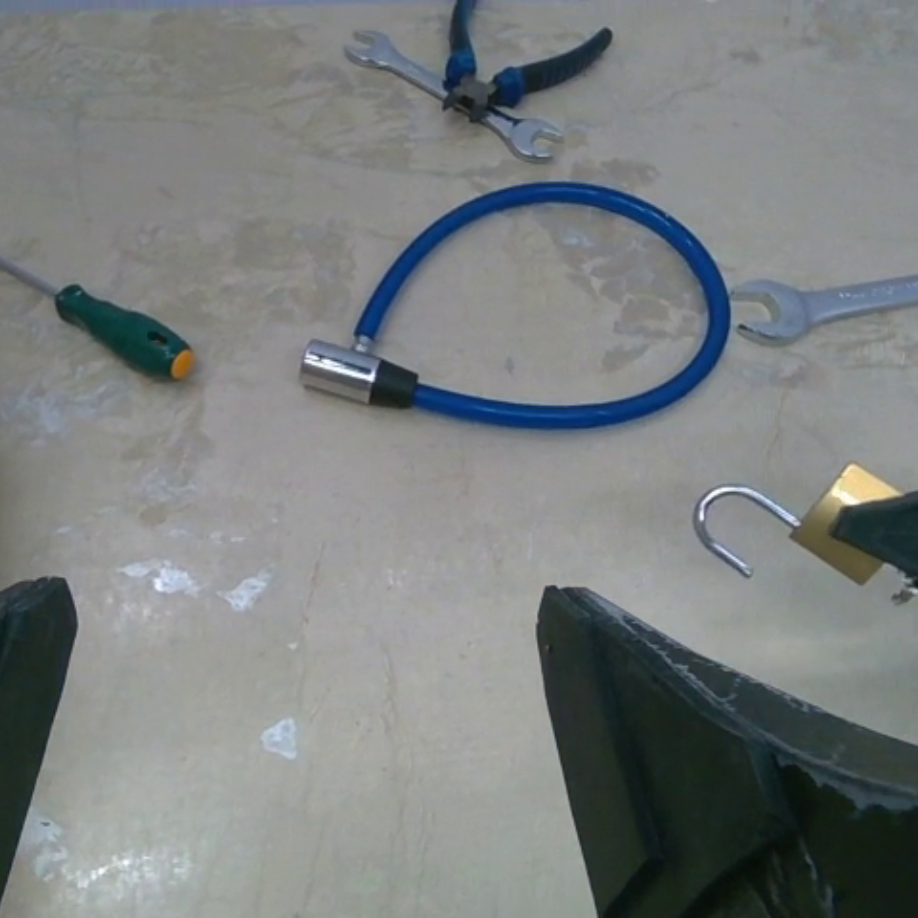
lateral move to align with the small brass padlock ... right by 0.20m
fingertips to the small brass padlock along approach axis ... 0.12m
